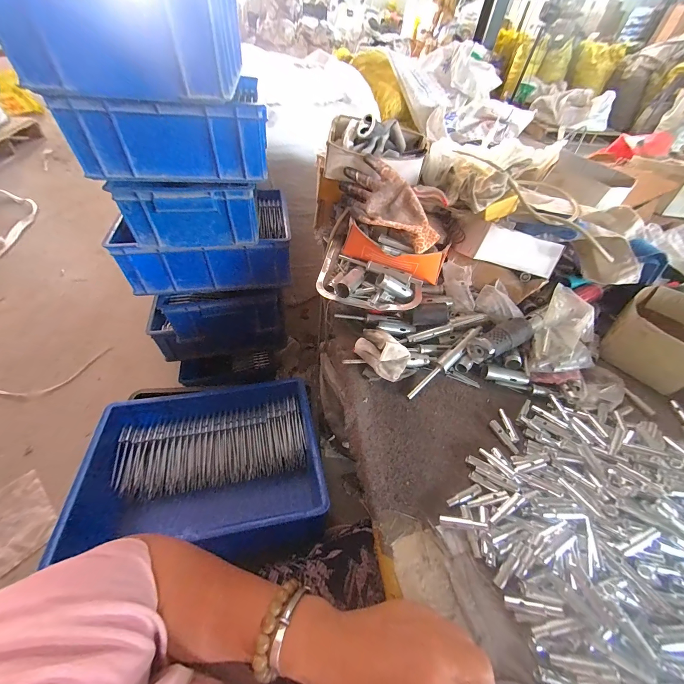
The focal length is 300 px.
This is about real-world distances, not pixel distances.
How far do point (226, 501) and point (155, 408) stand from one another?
246 millimetres

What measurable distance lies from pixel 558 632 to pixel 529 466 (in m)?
0.16

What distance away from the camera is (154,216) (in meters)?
0.59

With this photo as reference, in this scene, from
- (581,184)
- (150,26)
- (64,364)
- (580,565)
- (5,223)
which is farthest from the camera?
(5,223)

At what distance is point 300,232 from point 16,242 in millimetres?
1535

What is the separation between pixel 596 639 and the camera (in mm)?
274

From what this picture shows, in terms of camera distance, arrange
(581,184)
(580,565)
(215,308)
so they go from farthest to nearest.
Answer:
(215,308) > (581,184) > (580,565)

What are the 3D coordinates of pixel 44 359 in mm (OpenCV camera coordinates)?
(-1168, 69, 1174)

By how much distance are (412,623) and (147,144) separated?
77.6cm

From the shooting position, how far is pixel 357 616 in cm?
26.9

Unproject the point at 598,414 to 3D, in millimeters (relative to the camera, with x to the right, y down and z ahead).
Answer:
(397, 112, 462)

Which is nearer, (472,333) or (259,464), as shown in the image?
(472,333)

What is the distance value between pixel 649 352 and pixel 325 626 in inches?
24.90

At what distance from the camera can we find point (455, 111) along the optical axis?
1.89 meters

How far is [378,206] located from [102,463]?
722mm

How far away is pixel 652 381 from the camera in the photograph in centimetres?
51.6

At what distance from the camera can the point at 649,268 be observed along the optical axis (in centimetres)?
52.0

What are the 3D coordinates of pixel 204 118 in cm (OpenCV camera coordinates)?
(-23.9, -38.8, 51.9)

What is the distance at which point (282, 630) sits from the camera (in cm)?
25.7

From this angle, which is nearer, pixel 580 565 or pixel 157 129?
pixel 580 565

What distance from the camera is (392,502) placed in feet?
1.17

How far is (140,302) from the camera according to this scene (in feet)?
4.01

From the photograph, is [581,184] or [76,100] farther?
[581,184]
